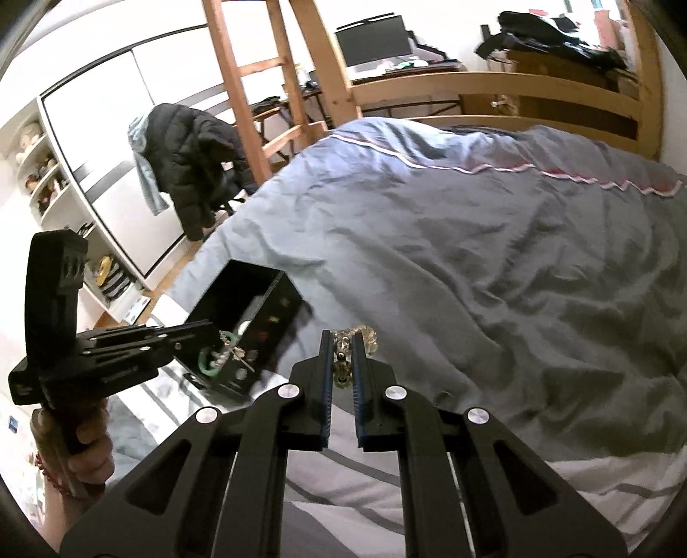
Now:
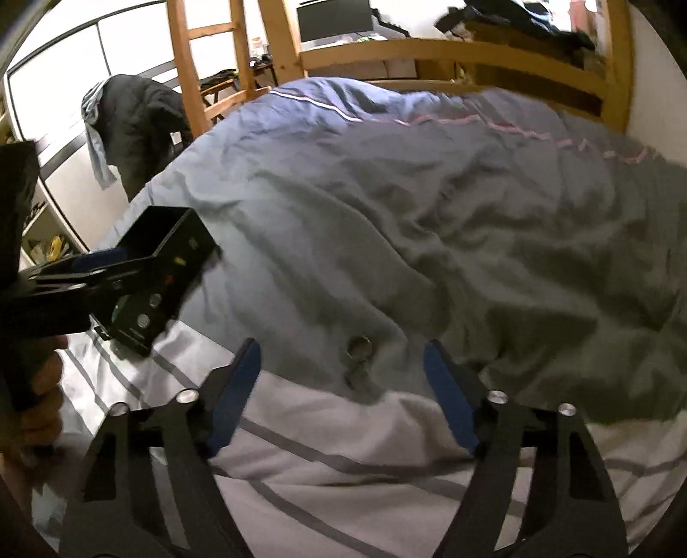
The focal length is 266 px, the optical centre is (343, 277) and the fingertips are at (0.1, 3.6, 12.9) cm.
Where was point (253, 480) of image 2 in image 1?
[357, 506]
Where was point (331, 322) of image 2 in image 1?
[419, 378]
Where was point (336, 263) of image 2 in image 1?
[421, 327]
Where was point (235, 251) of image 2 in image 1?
[325, 309]
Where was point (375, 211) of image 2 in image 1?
[452, 277]
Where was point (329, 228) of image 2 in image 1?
[412, 293]
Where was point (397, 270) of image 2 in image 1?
[473, 336]
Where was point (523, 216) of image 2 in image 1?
[574, 277]
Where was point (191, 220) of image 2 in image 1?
[283, 281]
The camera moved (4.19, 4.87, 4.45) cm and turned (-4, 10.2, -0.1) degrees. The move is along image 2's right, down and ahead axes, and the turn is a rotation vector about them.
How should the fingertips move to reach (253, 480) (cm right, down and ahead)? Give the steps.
In image 1: (357, 506)
Lens distortion: too large to triangulate
Depth by eye: about 13.8 cm
Right of the camera: about -6.3 cm
Down from the camera: about 14.4 cm
From the fingertips = (right, down, depth) - fingertips = (-6.3, 14.4, 13.8) - (0.1, 3.6, 12.9) = (-6.4, 10.8, 0.9) cm
Between the fingers? no
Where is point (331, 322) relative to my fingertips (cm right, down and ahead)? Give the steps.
In image 1: (419, 378)
Lens distortion: too large to triangulate
Depth by eye: about 22.0 cm
Right of the camera = (x - centre x) * depth / focal length = (331 - 343) * 22.0 / 266 = -1.0 cm
Down from the camera = (y - centre y) * depth / focal length = (322 - 277) * 22.0 / 266 = 3.7 cm
From the fingertips = (right, down, depth) - fingertips = (-1.0, 3.7, 22.0) - (0.1, 3.6, 12.9) = (-1.1, 0.1, 9.1) cm
Between the fingers? no
